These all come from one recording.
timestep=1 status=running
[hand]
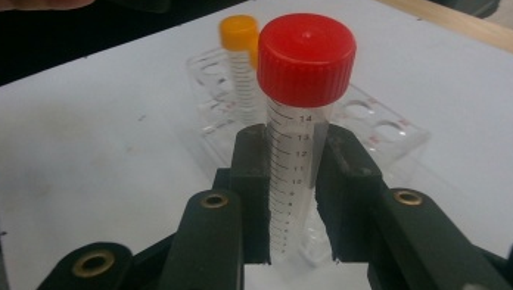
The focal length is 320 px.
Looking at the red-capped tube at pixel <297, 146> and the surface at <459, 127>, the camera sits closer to the red-capped tube at pixel <297, 146>.
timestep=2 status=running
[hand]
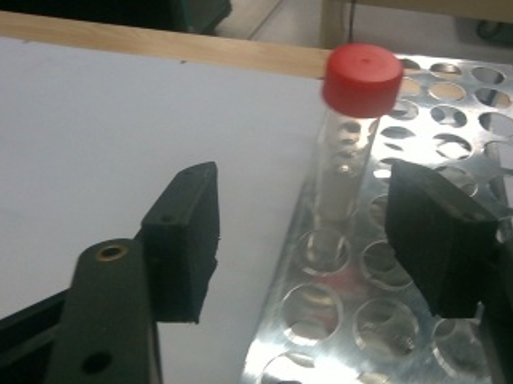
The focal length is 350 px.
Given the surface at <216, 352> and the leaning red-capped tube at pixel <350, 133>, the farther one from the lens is the surface at <216, 352>.
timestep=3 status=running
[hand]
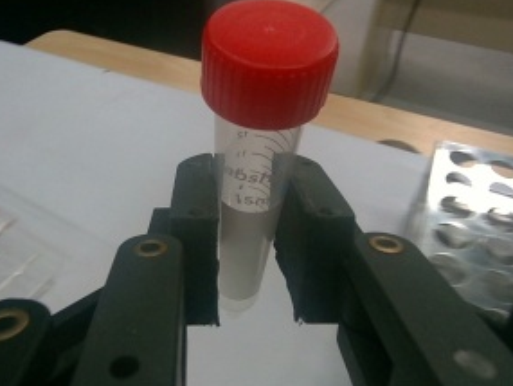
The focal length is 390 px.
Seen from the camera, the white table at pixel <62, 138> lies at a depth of 37.6 cm.
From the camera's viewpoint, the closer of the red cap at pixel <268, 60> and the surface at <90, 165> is the red cap at pixel <268, 60>.
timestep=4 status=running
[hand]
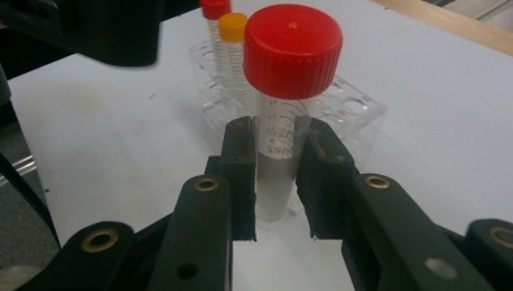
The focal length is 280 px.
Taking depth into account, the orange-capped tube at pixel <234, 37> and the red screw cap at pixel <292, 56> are 14.4 cm apart.
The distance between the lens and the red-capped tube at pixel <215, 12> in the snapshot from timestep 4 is 19.1 cm.
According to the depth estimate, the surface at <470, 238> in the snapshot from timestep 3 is 22.1 cm from the camera.
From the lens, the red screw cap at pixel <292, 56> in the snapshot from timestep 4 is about 4.8 cm away.
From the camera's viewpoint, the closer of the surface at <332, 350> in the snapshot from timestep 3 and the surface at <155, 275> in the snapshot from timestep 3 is the surface at <155, 275> in the snapshot from timestep 3.
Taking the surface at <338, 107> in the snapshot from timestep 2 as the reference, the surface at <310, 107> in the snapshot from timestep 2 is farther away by 21.0 cm.
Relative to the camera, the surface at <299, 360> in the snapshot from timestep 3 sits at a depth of 24.0 cm.
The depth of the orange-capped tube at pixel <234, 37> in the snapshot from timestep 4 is 18.0 cm.
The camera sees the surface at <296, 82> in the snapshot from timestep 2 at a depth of 33.1 cm.
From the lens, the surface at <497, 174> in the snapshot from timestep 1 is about 23.6 cm away.
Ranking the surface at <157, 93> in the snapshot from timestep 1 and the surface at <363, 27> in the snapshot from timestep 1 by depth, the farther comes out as the surface at <363, 27> in the snapshot from timestep 1.
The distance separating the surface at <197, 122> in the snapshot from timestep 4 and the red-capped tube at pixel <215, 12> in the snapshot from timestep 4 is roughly 12.8 cm.
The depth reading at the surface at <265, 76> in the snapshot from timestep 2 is 34.3 cm.
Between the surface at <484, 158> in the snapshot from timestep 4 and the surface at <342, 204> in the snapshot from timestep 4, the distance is 24.8 cm.
